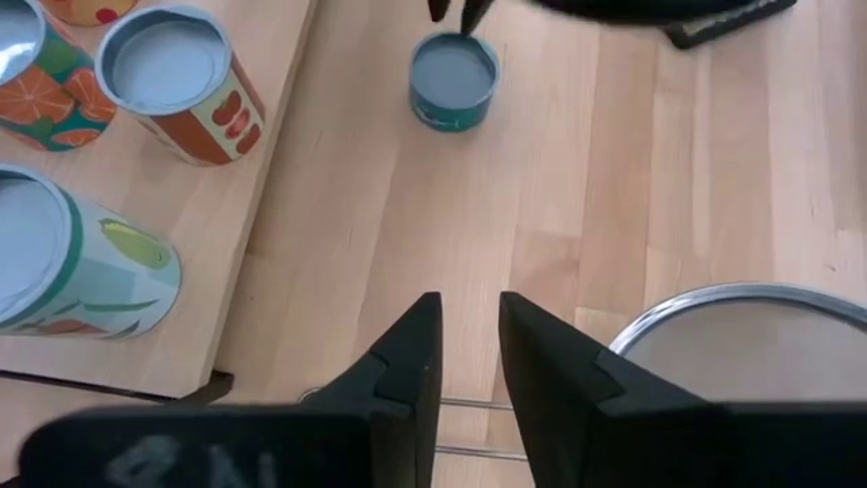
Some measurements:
Where is the small teal can @ (455, 63) vertically relative to where my hand is pointing, in the wrist camera image?
To bring the jaws onto the small teal can @ (455, 63) vertically in the wrist view, the gripper should travel 0.067 m up.

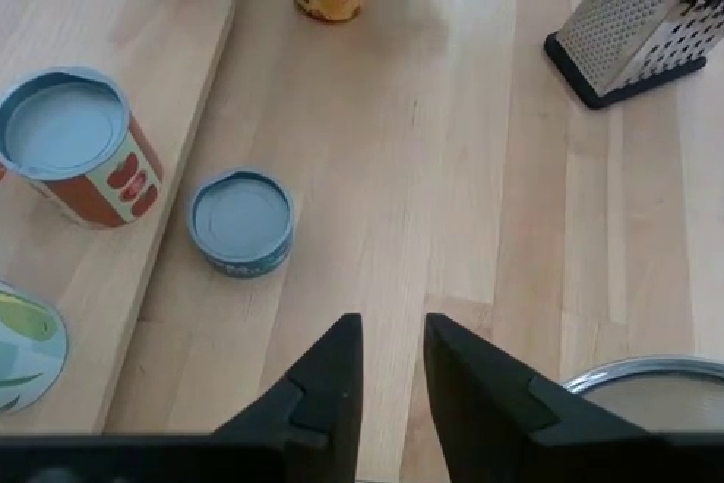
Where is the box grater @ (631, 44) vertically relative to where my hand is pointing, in the wrist camera image?
To bring the jaws onto the box grater @ (631, 44) vertically in the wrist view, the gripper should travel 0.084 m up.

